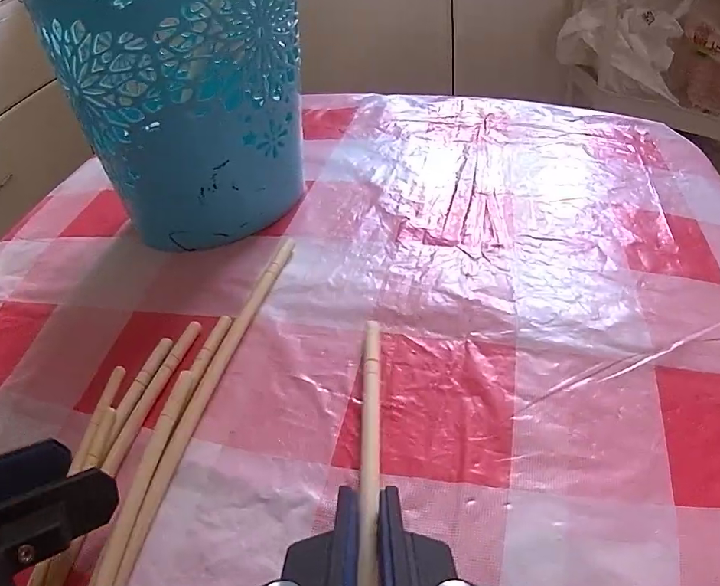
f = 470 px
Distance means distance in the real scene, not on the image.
dist point (x=496, y=155) to point (x=615, y=551)? A rough figure will do. Reply in plain English.
Answer: distance from point (x=496, y=155) to point (x=615, y=551) is roughly 23 centimetres
dist point (x=149, y=562) to point (x=534, y=361)? A rough figure will do. Reply in plain English.
Answer: distance from point (x=149, y=562) to point (x=534, y=361) is roughly 14 centimetres
dist point (x=266, y=497) to point (x=131, y=553)? A rough figure will do. Reply in plain English.
Answer: distance from point (x=266, y=497) to point (x=131, y=553) is roughly 5 centimetres
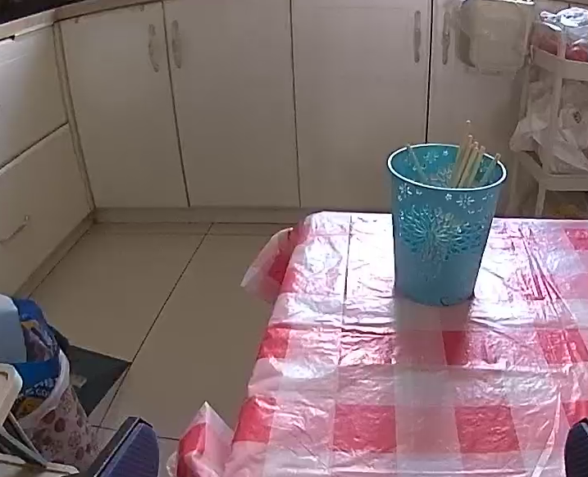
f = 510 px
dist point (x=47, y=221) to point (x=156, y=217)? A rough figure will do. Reply in plain English.
Answer: distance from point (x=47, y=221) to point (x=156, y=217) is roughly 38 centimetres
dist point (x=111, y=196) to point (x=577, y=474)? A rough figure will do. Reply in plain English.
Answer: distance from point (x=111, y=196) to point (x=577, y=474) is roughly 175 centimetres
dist point (x=339, y=369) to point (x=562, y=429)? A rough figure will do. Reply in plain English.
Answer: distance from point (x=339, y=369) to point (x=562, y=429) is roughly 23 centimetres
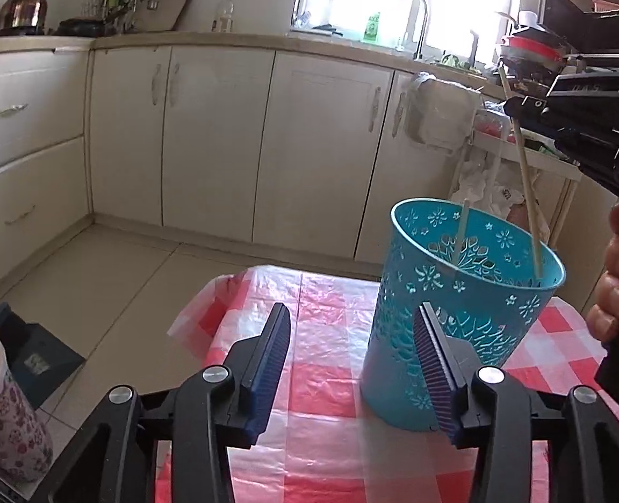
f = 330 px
dist point (x=434, y=62) to point (x=302, y=264)? A rough figure will do. Reply in plain English.
Answer: distance from point (x=434, y=62) to point (x=302, y=264) is roughly 90 centimetres
dist point (x=262, y=96) to point (x=383, y=141)? A rough figure will do. Reply in plain English.
Answer: distance from point (x=262, y=96) to point (x=383, y=141) is roughly 41 centimetres
dist point (x=141, y=444) to point (x=196, y=14)? A rough figure will do. Reply in plain English.
Answer: distance from point (x=141, y=444) to point (x=196, y=14) is roughly 174 centimetres
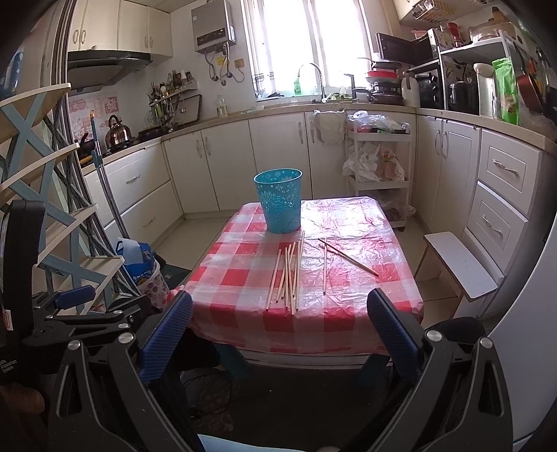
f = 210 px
dist point (x=116, y=310) to point (x=242, y=323)? A rough figure will do. Reply in plain English.
Answer: distance from point (x=116, y=310) to point (x=242, y=323) is roughly 30 centimetres
dist point (x=132, y=142) to point (x=118, y=323)? A rough figure will do. Reply in plain English.
Answer: distance from point (x=132, y=142) to point (x=118, y=323) is roughly 186 centimetres
dist point (x=350, y=203) to point (x=119, y=101)? A rough figure will do. Reply in plain English.
Answer: distance from point (x=350, y=203) to point (x=119, y=101) is roughly 221 centimetres
